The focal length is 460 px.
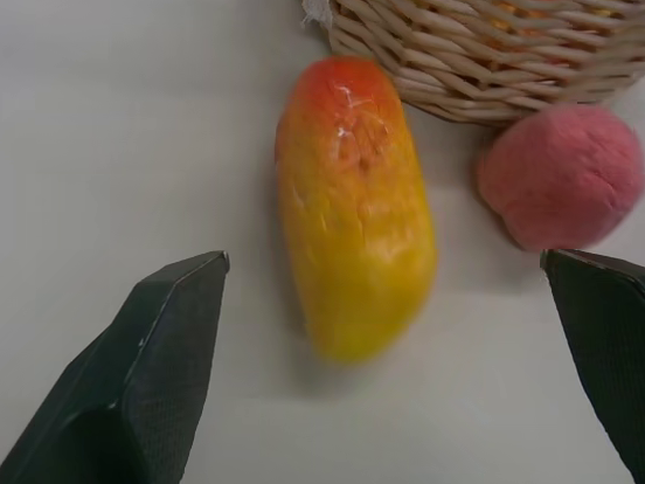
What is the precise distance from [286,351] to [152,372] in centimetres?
10.7

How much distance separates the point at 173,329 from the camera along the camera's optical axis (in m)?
0.07

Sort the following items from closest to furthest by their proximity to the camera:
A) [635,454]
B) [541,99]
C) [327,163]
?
[635,454], [327,163], [541,99]

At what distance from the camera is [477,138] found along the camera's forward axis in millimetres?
224

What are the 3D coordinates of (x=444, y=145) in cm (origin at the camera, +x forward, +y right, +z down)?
(22.0, 5.9, -4.7)

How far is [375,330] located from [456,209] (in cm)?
8.3

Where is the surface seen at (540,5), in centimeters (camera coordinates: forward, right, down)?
(16.5, 8.1, -8.8)

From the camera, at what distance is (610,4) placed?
0.16 meters

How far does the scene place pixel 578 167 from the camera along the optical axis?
0.17 m

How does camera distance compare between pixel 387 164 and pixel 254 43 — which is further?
pixel 254 43

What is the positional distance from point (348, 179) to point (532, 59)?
0.352 ft

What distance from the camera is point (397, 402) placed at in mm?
163

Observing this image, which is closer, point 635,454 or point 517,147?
point 635,454

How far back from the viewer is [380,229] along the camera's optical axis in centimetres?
14.3

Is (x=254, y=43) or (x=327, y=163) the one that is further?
(x=254, y=43)

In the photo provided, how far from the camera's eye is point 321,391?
164 mm

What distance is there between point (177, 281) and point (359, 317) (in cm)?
7.9

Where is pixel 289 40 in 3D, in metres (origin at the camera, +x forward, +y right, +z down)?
(0.243, -0.018, -0.108)

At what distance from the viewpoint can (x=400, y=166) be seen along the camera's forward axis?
6.10 inches

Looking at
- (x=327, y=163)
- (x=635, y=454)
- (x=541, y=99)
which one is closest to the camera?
(x=635, y=454)

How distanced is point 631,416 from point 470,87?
168mm

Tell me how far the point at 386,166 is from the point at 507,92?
9.3cm

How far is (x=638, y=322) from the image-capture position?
69mm
